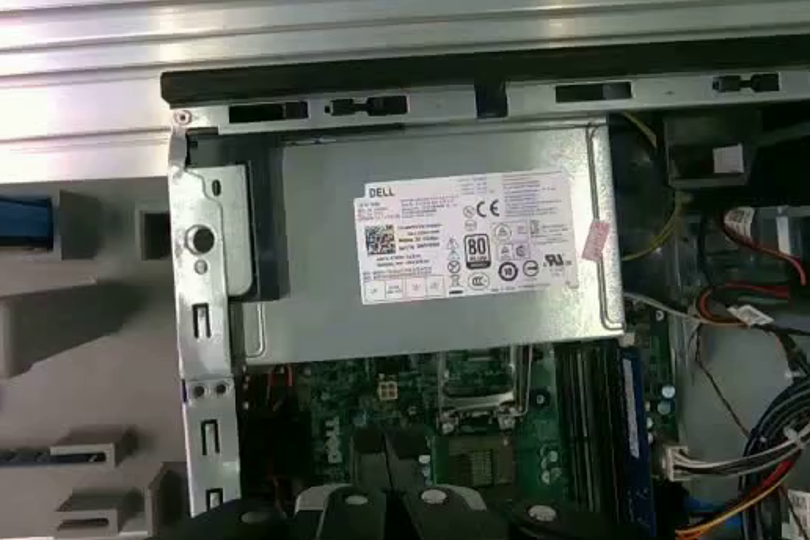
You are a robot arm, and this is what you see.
the power supply distance from viewpoint: 9 inches.
length (the power supply): 5 inches.
width (the power supply): 3 inches.
